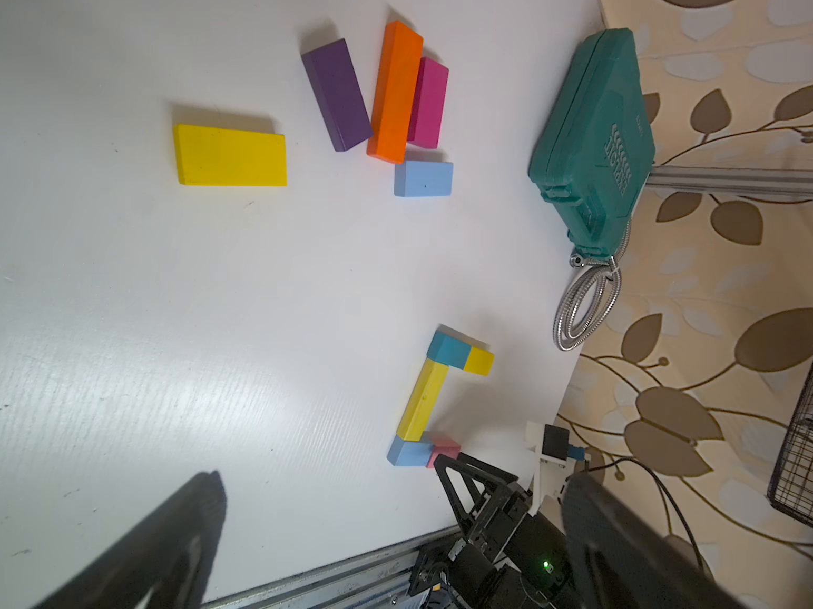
- How far off is the purple block seen at x=326, y=61 from the light blue block seen at x=421, y=178?
- around 11.1 centimetres
- The orange bar seen at x=403, y=44 — how wide is it in reality?
- around 3.0 centimetres
- I'm curious how wide the purple block seen at x=326, y=61 is.
- around 3.1 centimetres
- Distance of the magenta block seen at x=432, y=81 relative to the orange bar seen at x=403, y=44?
- around 3.6 centimetres
